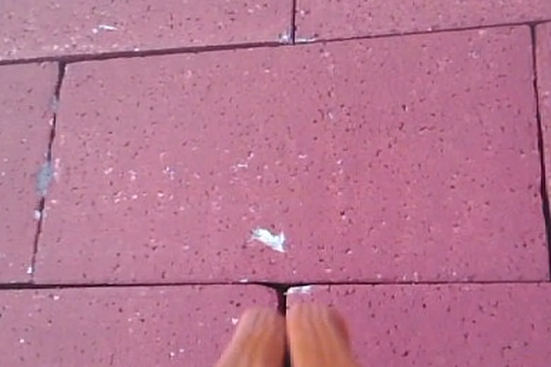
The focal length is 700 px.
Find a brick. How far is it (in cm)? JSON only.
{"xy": [385, 151], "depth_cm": 31.9}
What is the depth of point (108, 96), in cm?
36.2
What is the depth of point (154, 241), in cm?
33.2
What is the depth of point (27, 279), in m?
0.340
